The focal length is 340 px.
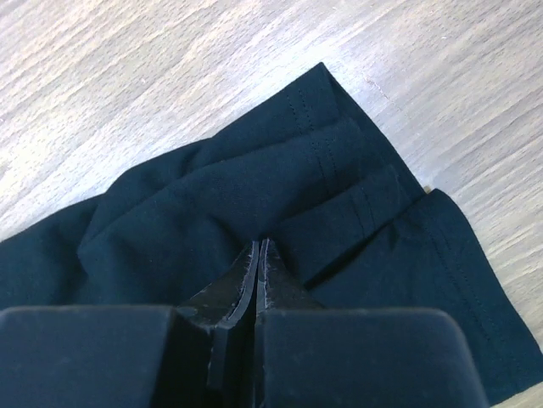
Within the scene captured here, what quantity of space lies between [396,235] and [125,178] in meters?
0.140

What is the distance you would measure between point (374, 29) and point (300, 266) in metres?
0.122

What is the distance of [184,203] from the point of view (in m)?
0.164

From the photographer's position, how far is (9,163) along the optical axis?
173 mm

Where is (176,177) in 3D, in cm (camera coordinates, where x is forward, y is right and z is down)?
(16.8, -4.8, -1.5)

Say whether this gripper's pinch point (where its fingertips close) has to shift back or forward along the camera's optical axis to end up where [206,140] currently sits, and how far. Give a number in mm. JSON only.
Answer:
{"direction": "forward", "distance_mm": 20}

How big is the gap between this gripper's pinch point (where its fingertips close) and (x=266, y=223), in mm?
20

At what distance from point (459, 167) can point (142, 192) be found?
0.162 metres

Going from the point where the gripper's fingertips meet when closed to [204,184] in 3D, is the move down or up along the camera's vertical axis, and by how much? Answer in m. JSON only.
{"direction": "up", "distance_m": 0.030}

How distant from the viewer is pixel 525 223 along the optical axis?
17.5cm

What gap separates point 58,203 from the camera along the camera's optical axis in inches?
6.91

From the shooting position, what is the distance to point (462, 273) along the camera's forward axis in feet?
0.563

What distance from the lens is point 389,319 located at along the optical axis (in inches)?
1.30

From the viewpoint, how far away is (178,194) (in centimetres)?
16.3

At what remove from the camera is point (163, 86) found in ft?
0.549

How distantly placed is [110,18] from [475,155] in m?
0.196

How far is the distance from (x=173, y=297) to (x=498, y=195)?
175 millimetres

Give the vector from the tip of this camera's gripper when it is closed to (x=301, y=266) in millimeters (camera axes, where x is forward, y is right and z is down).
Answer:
(20, 19, 11)

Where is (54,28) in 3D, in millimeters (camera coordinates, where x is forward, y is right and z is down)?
(164, -108, -88)

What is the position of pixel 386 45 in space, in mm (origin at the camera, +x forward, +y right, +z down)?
(164, 56, -79)

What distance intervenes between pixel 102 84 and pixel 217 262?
106 mm

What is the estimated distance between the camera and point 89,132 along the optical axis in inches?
6.71
